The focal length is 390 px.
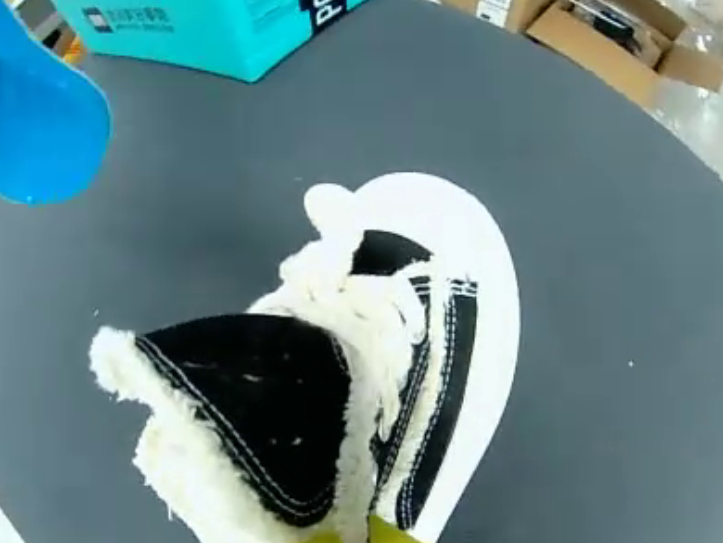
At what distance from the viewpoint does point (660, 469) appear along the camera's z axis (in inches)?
7.62

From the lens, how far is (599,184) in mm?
277

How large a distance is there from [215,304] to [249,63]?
219mm

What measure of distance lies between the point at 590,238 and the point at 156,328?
1.063ft

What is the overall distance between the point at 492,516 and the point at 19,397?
400 millimetres

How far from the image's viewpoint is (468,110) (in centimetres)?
30.4

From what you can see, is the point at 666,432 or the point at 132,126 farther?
the point at 132,126

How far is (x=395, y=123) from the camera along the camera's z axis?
0.983 feet

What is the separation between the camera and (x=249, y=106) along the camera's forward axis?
31.8 cm

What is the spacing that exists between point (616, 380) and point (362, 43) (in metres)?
0.365

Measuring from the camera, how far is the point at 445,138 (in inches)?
11.52

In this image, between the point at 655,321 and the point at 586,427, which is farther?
the point at 655,321

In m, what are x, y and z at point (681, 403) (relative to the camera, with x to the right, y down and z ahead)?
(0.245, 0.080, 0.210)

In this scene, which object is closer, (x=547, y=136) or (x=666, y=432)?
(x=666, y=432)

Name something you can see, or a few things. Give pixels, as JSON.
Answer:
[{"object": "cream fleece-lined shoe", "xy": [464, 310]}, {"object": "insole", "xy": [21, 115]}]

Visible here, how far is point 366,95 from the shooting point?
31.3 cm

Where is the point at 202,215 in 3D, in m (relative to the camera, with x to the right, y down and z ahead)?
(-0.118, -0.047, 0.279)

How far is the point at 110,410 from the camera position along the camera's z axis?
0.230 m
